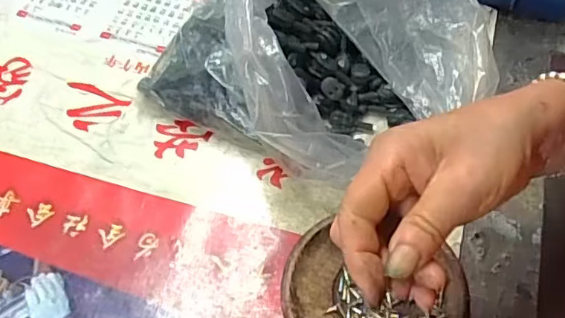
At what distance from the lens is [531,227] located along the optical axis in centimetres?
39.3

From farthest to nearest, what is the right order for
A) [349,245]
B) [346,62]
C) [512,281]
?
[346,62]
[512,281]
[349,245]

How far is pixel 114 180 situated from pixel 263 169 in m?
0.110

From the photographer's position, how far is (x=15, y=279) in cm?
39.6

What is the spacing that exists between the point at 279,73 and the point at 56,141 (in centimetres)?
19.2

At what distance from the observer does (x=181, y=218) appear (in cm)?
41.2

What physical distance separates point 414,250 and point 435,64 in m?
0.198

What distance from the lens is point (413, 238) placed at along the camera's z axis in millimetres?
274

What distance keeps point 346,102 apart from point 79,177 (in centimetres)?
20.9

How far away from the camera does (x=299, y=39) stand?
1.463 feet

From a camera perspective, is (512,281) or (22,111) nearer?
(512,281)

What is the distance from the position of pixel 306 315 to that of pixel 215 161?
14.0cm

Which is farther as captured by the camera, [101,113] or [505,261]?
[101,113]

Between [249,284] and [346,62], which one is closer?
[249,284]

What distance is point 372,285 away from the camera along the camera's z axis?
265mm

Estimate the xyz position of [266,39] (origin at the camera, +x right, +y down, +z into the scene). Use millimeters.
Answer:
(-10, -81, 375)

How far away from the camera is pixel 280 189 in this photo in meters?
0.420

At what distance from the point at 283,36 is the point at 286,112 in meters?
0.097

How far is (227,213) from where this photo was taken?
41.3 cm

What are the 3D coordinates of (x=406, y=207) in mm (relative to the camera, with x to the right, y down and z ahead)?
(66, 26, 297)

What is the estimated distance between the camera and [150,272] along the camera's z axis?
39.5 centimetres

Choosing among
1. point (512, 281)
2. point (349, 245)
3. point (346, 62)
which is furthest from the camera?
point (346, 62)

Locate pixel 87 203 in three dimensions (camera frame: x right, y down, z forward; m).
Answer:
(-0.139, 0.032, 0.422)
